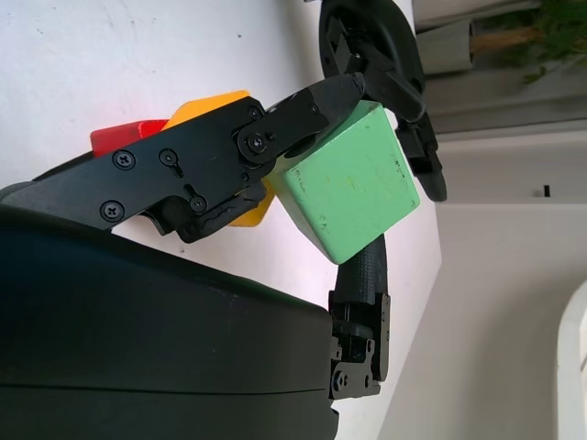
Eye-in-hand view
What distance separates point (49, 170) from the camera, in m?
0.19
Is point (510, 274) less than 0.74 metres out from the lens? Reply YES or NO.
NO
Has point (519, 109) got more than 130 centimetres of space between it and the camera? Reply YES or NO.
YES
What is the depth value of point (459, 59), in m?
1.75
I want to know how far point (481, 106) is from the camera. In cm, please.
188
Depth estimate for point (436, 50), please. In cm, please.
178
